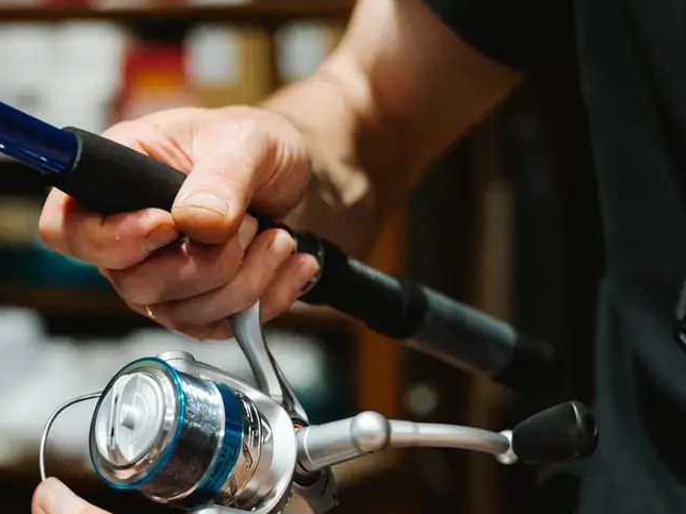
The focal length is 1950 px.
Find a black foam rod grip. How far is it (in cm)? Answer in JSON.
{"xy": [338, 274], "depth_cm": 89.6}
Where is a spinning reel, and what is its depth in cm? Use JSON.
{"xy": [266, 442], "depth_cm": 81.8}
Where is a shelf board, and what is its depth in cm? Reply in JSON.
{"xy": [141, 14], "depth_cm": 165.2}
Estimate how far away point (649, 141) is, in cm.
90.0
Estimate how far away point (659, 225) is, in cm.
89.4
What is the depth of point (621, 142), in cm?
91.0
